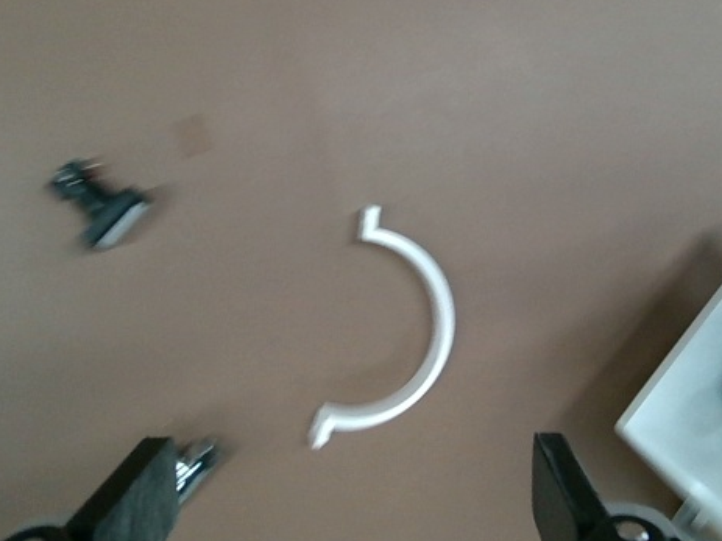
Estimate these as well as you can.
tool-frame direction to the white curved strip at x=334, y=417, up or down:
down
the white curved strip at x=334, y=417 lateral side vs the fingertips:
left
